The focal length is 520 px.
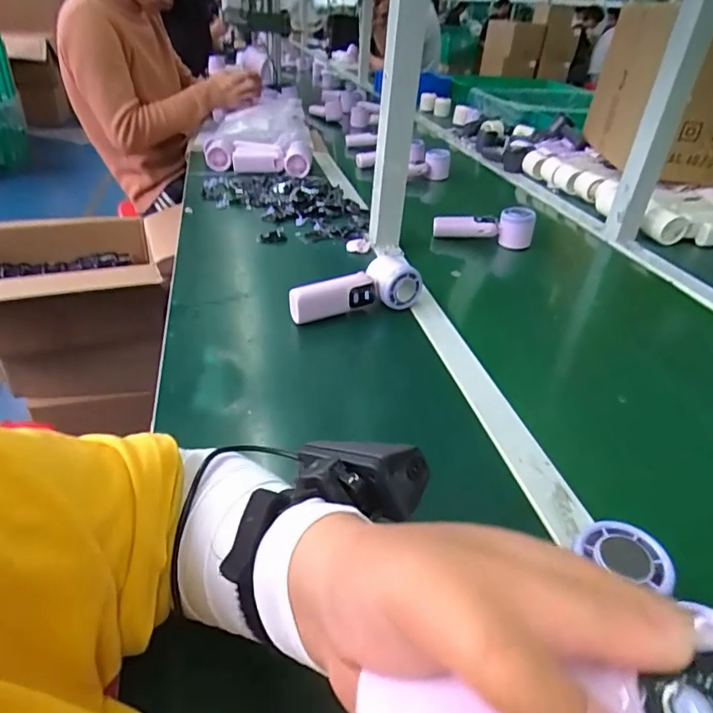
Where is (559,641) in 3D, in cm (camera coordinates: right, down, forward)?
(4.4, 6.1, 11.1)

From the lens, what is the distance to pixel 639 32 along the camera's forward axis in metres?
1.042

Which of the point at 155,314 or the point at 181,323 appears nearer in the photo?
the point at 181,323

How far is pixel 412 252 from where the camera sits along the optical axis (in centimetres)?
90.8

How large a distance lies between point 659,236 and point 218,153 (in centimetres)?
90.5

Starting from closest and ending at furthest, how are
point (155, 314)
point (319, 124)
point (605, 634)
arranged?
1. point (605, 634)
2. point (155, 314)
3. point (319, 124)

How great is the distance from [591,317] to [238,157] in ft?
2.696

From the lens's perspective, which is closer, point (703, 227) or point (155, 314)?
point (703, 227)

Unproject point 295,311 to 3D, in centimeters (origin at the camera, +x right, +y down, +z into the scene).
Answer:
(-7.3, -5.4, 61.7)

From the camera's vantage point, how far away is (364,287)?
2.082ft

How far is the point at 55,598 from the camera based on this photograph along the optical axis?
0.201 m

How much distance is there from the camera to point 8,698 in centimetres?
17.1

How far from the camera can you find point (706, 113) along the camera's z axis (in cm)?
96.7

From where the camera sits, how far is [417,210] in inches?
48.29

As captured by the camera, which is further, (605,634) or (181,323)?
(181,323)

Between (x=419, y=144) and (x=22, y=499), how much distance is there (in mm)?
1137

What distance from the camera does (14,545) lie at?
0.623 feet

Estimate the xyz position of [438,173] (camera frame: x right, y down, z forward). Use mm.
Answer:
(189, -422, 1194)

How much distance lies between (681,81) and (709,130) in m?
0.286

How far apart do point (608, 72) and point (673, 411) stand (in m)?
0.774

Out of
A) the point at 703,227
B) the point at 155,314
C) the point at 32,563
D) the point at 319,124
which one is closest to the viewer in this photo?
the point at 32,563

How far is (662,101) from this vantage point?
786 mm

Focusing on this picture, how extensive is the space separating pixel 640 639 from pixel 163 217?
5.067 ft
